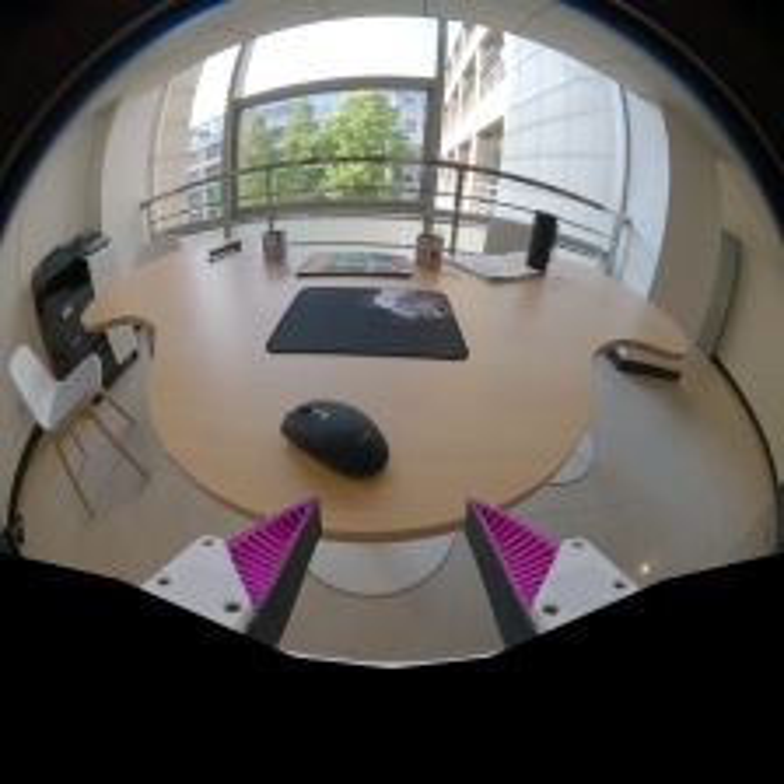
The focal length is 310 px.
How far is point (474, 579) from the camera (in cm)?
85.0
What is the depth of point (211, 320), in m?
0.492
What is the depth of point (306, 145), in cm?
152.8
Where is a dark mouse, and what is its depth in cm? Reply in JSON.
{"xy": [341, 435], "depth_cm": 26.1}
